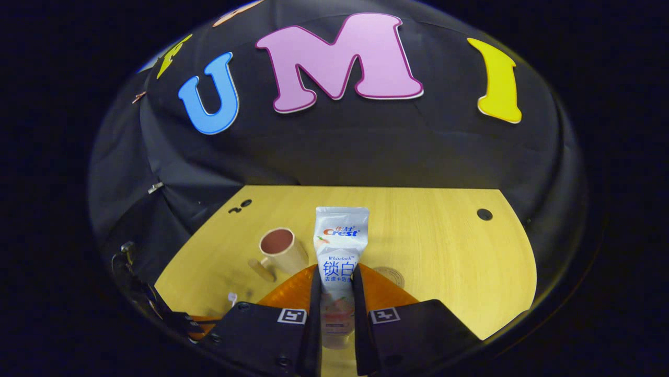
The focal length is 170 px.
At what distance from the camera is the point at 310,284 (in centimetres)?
10.3

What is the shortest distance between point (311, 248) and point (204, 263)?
38.7cm

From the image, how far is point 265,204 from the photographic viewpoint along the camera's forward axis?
0.607 meters

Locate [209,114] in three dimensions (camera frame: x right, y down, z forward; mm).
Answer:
(-436, -308, 401)

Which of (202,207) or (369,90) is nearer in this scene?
(369,90)

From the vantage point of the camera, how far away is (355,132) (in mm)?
410

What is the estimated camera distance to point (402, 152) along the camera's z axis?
42.9 centimetres

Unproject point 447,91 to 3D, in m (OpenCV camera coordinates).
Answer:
(0.263, -0.270, 0.258)

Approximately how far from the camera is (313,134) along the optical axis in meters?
0.438

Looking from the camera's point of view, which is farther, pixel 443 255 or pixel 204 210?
pixel 204 210

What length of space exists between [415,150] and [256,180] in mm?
626

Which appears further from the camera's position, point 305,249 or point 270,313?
point 305,249

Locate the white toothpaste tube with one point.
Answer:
[341,241]

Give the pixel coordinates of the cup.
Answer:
[281,250]

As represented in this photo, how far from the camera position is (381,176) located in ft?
1.699

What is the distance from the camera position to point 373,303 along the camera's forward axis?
0.076 metres

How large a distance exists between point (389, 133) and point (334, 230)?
360mm

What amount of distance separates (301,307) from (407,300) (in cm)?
6.2

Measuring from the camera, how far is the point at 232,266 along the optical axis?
1.201 feet
